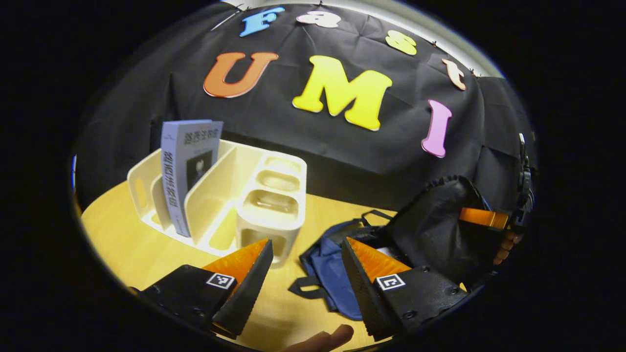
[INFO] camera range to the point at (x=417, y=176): 58.3 centimetres.
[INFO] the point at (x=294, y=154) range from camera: 56.9 centimetres.
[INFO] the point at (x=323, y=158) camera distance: 57.5 centimetres.
